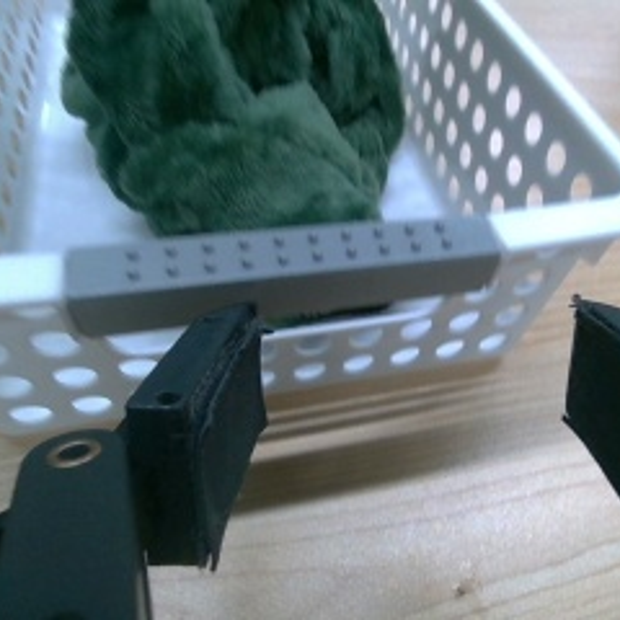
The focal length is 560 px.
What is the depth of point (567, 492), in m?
0.16
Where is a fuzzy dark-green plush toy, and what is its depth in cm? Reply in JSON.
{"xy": [231, 96], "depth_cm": 14.7}
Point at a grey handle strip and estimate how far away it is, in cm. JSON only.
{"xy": [308, 269], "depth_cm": 10.2}
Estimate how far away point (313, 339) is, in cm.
14.3
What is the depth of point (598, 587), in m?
0.14
